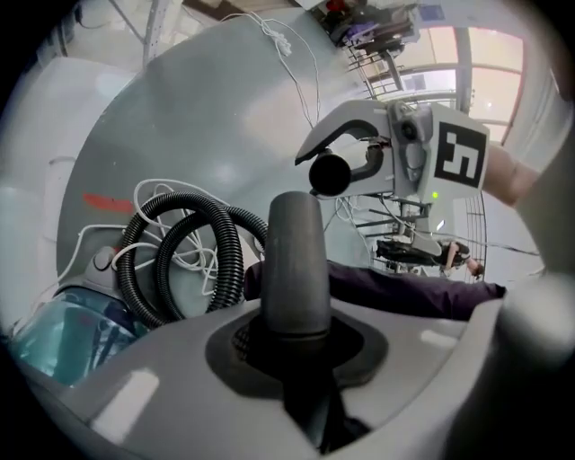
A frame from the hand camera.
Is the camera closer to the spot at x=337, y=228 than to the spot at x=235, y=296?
no
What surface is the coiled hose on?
A grey-green tabletop
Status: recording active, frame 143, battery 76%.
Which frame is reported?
The status reports frame 143.
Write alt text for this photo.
A fisheye view of a grey table with a coiled black ribbed hose, white cables and robotic grippers.
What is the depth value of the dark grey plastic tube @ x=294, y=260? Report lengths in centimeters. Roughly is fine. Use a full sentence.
The camera is separated from the dark grey plastic tube @ x=294, y=260 by 8 cm.
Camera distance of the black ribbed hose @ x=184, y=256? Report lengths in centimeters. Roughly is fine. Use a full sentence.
The black ribbed hose @ x=184, y=256 sits 31 cm from the camera.
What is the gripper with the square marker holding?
A dark, round-ended tube
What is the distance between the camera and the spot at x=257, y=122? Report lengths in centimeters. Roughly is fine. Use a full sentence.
The z-distance from the camera to the spot at x=257, y=122 is 44 cm.
